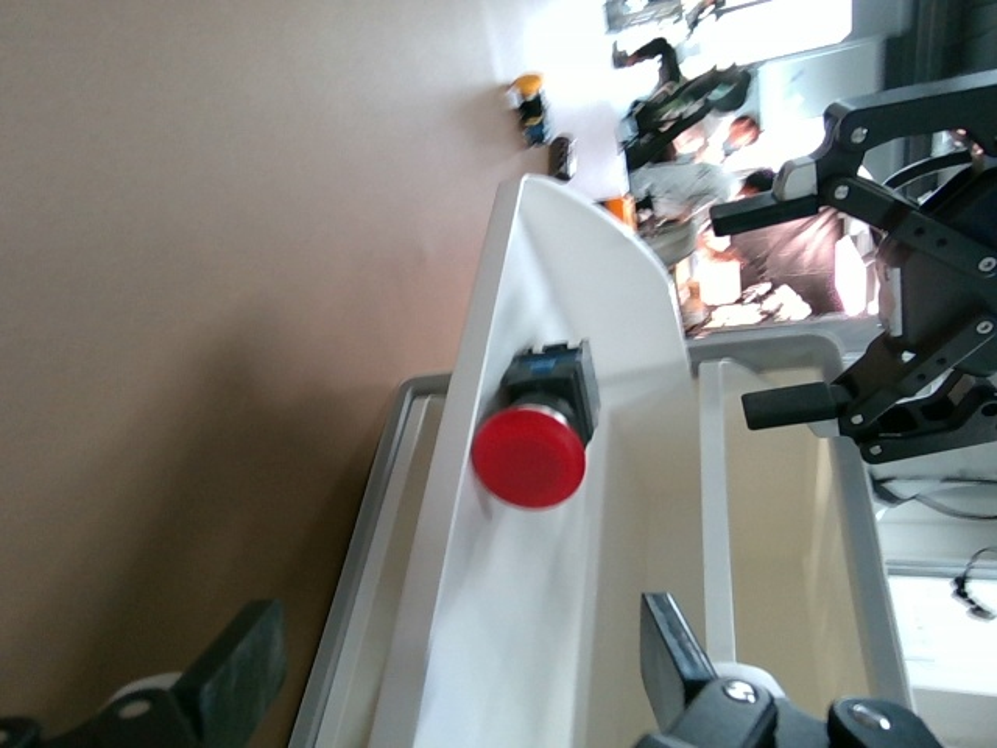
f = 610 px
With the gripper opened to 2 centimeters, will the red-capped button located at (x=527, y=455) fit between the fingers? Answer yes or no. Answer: no
